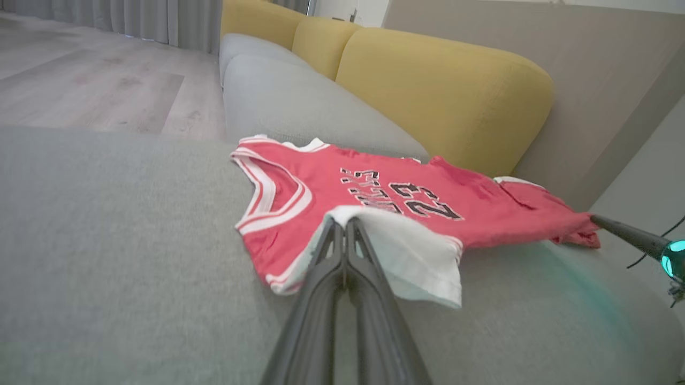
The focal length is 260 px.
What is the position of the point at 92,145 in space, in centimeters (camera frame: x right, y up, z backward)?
(-27.4, 6.3, -27.4)

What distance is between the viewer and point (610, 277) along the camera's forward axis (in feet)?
1.262

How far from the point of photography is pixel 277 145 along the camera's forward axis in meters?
0.377

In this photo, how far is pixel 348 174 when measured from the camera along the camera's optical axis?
1.230 feet

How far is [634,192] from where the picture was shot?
2.499ft

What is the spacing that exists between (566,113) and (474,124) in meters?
0.330

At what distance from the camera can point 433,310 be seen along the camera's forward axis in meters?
0.215

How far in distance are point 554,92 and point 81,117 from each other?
174.0cm

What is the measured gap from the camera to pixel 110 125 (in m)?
1.031

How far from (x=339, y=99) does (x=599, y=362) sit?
3.051 feet

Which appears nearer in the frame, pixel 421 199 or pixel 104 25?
pixel 421 199

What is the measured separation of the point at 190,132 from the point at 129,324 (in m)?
1.258

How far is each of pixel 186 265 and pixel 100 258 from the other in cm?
5.3

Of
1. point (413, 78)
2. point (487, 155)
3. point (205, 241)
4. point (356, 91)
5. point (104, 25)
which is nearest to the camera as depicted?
point (205, 241)

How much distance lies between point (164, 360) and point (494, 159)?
94.8cm

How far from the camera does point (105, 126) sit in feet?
3.322

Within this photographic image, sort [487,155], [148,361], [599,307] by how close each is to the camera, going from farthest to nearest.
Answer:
[487,155] → [599,307] → [148,361]

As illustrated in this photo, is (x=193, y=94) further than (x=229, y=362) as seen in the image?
Yes

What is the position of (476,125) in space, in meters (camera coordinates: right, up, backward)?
(0.399, 0.232, -0.770)

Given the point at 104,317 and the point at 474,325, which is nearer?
the point at 104,317

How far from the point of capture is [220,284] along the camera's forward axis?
17.5 centimetres

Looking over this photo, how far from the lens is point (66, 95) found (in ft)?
3.699

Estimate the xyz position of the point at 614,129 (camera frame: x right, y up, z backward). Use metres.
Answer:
(0.774, 0.211, -0.703)
